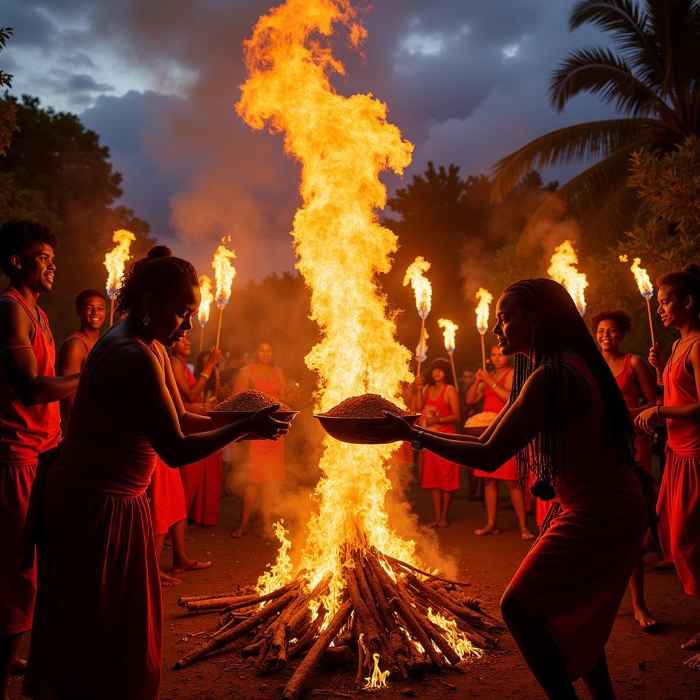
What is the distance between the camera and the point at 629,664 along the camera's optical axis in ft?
14.1

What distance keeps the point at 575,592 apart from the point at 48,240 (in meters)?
3.89

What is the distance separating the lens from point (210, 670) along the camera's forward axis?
4238 millimetres

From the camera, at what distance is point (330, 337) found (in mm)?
6824

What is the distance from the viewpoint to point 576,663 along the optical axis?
9.12 feet

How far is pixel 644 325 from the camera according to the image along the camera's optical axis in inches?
495

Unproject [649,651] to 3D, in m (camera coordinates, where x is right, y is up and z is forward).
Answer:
(2.25, -2.27, 4.54)

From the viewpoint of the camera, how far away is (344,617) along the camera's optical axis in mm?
4590

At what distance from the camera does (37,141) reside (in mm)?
29594

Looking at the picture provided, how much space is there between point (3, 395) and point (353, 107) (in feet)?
16.4

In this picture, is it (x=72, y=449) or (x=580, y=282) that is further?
(x=580, y=282)

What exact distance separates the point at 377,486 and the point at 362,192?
3382 mm

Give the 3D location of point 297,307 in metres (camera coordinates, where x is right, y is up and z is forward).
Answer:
(-3.35, 2.66, 38.12)

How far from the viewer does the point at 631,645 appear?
464cm

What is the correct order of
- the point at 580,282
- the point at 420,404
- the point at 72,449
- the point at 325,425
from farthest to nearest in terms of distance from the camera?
1. the point at 420,404
2. the point at 580,282
3. the point at 325,425
4. the point at 72,449

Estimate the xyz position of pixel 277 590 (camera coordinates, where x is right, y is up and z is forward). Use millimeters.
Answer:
(-624, -2065, 5160)

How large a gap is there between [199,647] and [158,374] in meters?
2.85

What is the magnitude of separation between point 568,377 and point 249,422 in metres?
1.52

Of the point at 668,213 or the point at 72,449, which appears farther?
the point at 668,213

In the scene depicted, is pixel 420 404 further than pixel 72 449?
Yes

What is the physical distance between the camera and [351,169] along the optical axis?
6.99 meters

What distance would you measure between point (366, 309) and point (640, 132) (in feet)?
44.3

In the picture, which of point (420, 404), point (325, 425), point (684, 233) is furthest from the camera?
point (420, 404)
